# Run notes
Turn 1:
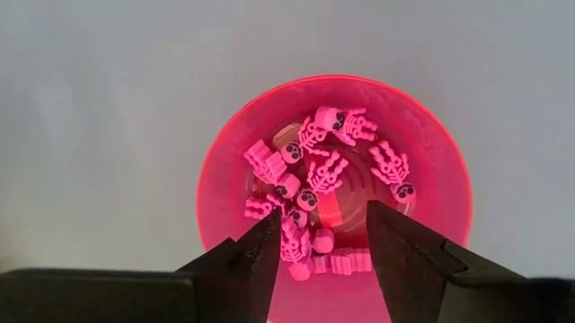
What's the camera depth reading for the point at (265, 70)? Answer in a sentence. The camera sees the point at (265, 70) at a depth of 16.1 cm.
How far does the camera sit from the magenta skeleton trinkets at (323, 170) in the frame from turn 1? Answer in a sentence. The camera sees the magenta skeleton trinkets at (323, 170) in the frame from turn 1 at a depth of 15.5 cm.
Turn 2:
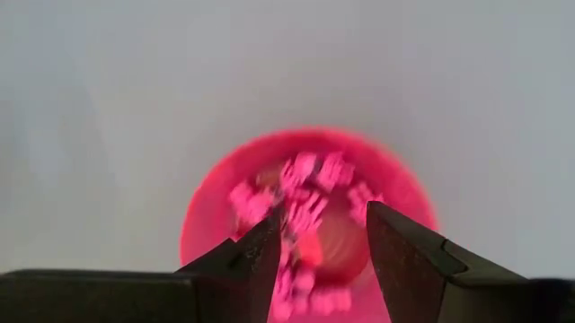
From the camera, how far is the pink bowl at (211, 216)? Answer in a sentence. From the viewpoint of this photo, the pink bowl at (211, 216) is 15.3 cm away.
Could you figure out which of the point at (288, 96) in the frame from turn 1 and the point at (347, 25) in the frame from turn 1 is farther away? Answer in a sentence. Checking the point at (288, 96) in the frame from turn 1 against the point at (347, 25) in the frame from turn 1, the farther from the camera turns out to be the point at (347, 25) in the frame from turn 1.
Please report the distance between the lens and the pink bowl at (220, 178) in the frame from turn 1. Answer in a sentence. The camera is separated from the pink bowl at (220, 178) in the frame from turn 1 by 14.1 cm.
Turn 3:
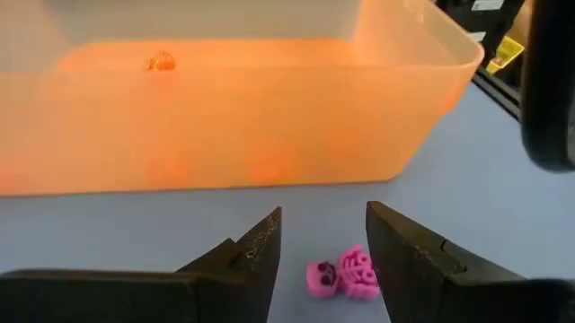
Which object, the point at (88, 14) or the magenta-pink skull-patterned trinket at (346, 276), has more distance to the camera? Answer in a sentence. Between the point at (88, 14) and the magenta-pink skull-patterned trinket at (346, 276), the greater distance from the camera belongs to the point at (88, 14).
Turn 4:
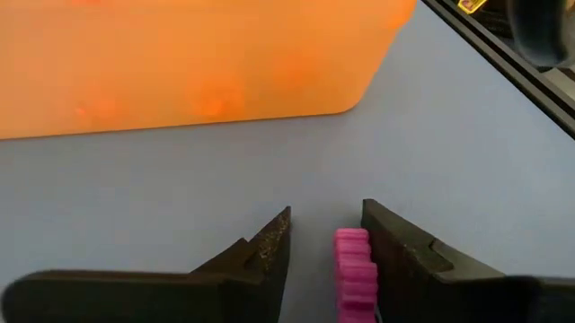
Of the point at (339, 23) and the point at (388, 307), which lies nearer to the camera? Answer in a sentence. Between the point at (339, 23) and the point at (388, 307), the one that comes first in depth is the point at (388, 307).
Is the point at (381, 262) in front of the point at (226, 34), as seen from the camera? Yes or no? Yes
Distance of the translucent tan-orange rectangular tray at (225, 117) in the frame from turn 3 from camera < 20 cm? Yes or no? Yes
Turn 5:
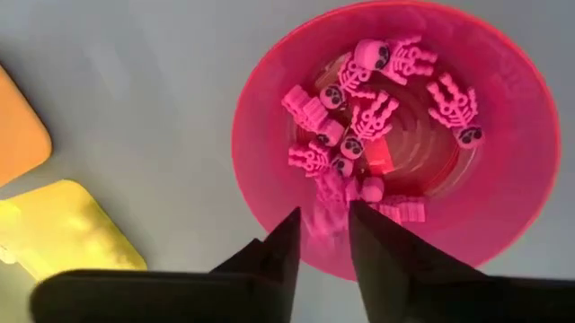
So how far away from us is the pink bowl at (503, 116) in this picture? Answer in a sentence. The camera is separated from the pink bowl at (503, 116) by 11.1 cm.
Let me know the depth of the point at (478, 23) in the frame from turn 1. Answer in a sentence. The distance between the lens and the point at (478, 23) in the frame from turn 1 is 14.9 cm.
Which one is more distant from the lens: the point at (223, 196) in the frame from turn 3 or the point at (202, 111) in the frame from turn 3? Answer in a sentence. Of the point at (223, 196) in the frame from turn 3 and the point at (202, 111) in the frame from turn 3, the more remote from the camera is the point at (223, 196) in the frame from turn 3.
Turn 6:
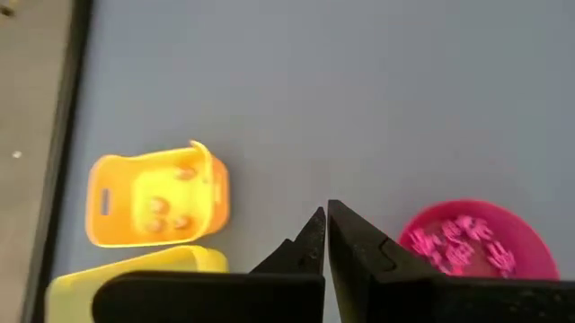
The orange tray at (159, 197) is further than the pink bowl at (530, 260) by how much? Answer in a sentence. The difference in camera distance, the orange tray at (159, 197) minus the pink bowl at (530, 260), is 13.4 cm.
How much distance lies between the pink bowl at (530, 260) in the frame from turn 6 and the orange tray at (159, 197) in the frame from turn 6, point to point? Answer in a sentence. The pink bowl at (530, 260) in the frame from turn 6 and the orange tray at (159, 197) in the frame from turn 6 sit about 39.3 cm from each other.
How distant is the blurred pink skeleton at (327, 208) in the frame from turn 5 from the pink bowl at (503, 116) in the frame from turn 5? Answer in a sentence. Going straight from the pink bowl at (503, 116) in the frame from turn 5 to the blurred pink skeleton at (327, 208) in the frame from turn 5 covers 8.9 cm.
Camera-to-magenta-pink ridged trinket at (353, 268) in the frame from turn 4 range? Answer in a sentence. The estimated depth of the magenta-pink ridged trinket at (353, 268) in the frame from turn 4 from the camera is 9.1 cm.
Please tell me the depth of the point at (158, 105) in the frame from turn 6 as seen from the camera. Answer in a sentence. Measured from the camera, the point at (158, 105) in the frame from turn 6 is 40.5 cm away.
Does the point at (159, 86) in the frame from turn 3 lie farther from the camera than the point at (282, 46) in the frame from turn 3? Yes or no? No
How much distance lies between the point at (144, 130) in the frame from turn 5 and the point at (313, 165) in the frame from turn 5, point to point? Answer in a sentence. A string stretched from the point at (144, 130) in the frame from turn 5 to the point at (313, 165) in the frame from turn 5 would measure 12.3 cm.
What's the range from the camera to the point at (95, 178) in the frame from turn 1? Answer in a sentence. The camera depth at the point at (95, 178) in the frame from turn 1 is 18.1 cm.
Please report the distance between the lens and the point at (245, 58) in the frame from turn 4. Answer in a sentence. The point at (245, 58) in the frame from turn 4 lies at roughly 11.8 cm from the camera.
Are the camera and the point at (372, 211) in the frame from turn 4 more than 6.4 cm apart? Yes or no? Yes
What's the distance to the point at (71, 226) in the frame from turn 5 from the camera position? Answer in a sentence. In camera coordinates, the point at (71, 226) in the frame from turn 5 has a depth of 22.4 cm.
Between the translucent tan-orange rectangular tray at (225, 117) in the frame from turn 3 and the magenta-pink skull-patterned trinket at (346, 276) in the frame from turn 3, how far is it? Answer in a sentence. The direct distance between the magenta-pink skull-patterned trinket at (346, 276) in the frame from turn 3 and the translucent tan-orange rectangular tray at (225, 117) in the frame from turn 3 works out to 7.4 cm.
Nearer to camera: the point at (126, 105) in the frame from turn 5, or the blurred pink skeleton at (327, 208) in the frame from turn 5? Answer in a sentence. In the comparison between the point at (126, 105) in the frame from turn 5 and the blurred pink skeleton at (327, 208) in the frame from turn 5, the closer to the camera is the blurred pink skeleton at (327, 208) in the frame from turn 5.
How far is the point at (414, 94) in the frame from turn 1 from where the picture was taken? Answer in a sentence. From the look of it, the point at (414, 94) in the frame from turn 1 is 15.9 cm from the camera.
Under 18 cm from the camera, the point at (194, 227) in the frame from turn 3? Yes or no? Yes
